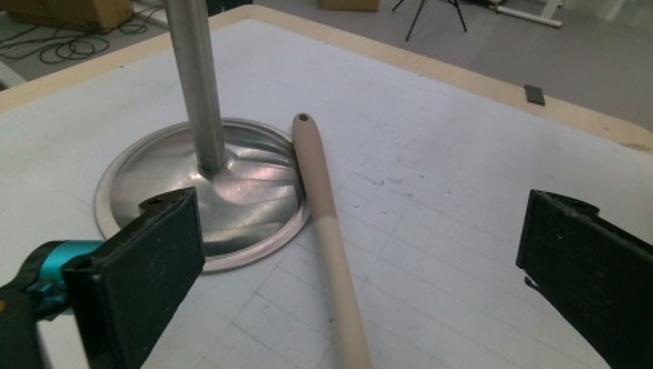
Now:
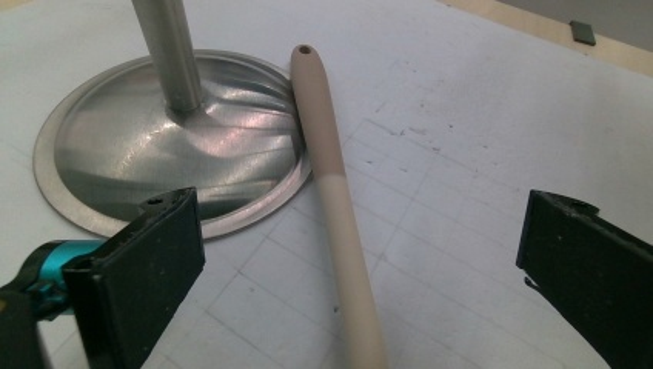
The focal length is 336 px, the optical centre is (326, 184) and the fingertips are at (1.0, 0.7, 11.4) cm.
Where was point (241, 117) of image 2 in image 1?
[254, 171]
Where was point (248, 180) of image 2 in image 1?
[262, 222]
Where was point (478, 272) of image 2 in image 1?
[442, 291]
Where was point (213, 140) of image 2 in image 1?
[234, 191]
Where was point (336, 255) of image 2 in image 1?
[330, 278]
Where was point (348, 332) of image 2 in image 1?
[340, 336]
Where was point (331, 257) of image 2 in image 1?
[326, 280]
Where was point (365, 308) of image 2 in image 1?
[353, 317]
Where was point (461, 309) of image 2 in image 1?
[428, 319]
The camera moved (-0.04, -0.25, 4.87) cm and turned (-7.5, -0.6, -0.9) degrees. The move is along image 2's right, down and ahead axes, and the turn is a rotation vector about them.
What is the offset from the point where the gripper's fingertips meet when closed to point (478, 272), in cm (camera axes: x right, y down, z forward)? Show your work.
Same point in image 1: (442, 291)
Lens distortion: small
With the camera's turn undone = (442, 291) rotated by (7.5, 0.6, 0.9) degrees = (441, 246)
Shift in x = 441 - 478 = -37 px
Pixels from centre = 441 - 326 = 115 px
Depth = (focal length · move right - pixels from centre · move ahead) / shift = (336 · (-0.04) - 115 · 4.87) / (-37) = (-13.44 - 560.05) / (-37) = -573.49 / (-37) = 15.5 cm
Right of the camera = (x - centre x) · depth / focal length = (478 - 326) · 15.5 / 336 = 7.0 cm
Down from the camera = (y - centre y) · depth / focal length = (272 - 184) · 15.5 / 336 = 4.1 cm
Offset = (right, down, depth) - fingertips = (7.0, 4.1, 15.5) - (1.0, 0.7, 11.4) = (6.0, 3.4, 4.1) cm
If I closed now, would that point be between the fingertips? no
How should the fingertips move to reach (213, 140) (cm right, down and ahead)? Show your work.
Same point in image 1: (234, 191)
Lens distortion: small
With the camera's turn undone = (234, 191) rotated by (7.5, 0.6, 0.9) degrees = (237, 145)
Shift in x = 237 - 213 = 24 px
Pixels from centre = 237 - 326 = -89 px
Depth = (focal length · move right - pixels from centre · move ahead) / shift = (336 · (-0.04) - (-89) · 4.87) / 24 = (-13.44 - (-433.43)) / 24 = 419.99 / 24 = 17.5 cm
Right of the camera = (x - centre x) · depth / focal length = (213 - 326) · 17.5 / 336 = -5.9 cm
Down from the camera = (y - centre y) · depth / focal length = (140 - 184) · 17.5 / 336 = -2.3 cm
Offset = (right, down, depth) - fingertips = (-5.9, -2.3, 17.5) - (1.0, 0.7, 11.4) = (-6.9, -3.0, 6.1) cm
If I closed now, would that point be between the fingertips? no
